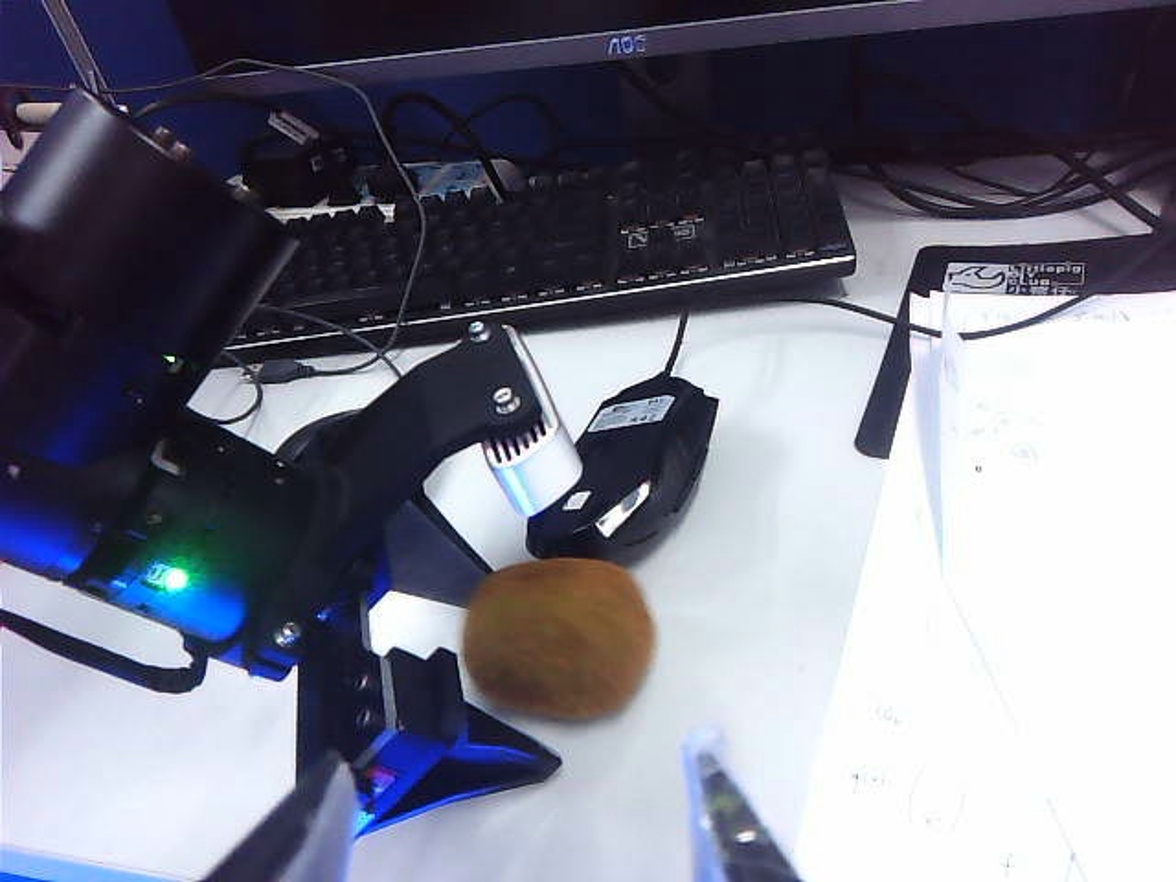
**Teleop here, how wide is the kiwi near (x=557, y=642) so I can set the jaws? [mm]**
68 mm

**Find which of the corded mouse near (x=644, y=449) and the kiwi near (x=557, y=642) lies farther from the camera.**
the corded mouse

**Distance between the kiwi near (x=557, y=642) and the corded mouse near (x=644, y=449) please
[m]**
0.098 m

